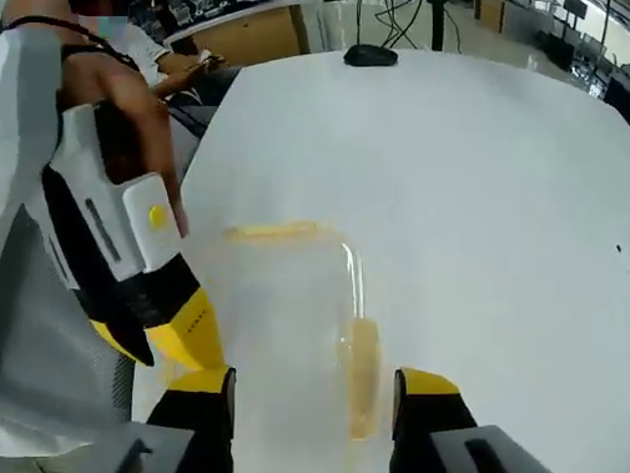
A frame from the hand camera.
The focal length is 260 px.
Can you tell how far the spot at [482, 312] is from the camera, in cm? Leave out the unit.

18.1

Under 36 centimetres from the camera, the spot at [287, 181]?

Yes.

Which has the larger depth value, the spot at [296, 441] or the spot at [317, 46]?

spot at [317, 46]

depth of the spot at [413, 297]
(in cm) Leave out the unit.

19.9

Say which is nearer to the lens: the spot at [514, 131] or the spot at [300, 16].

spot at [514, 131]

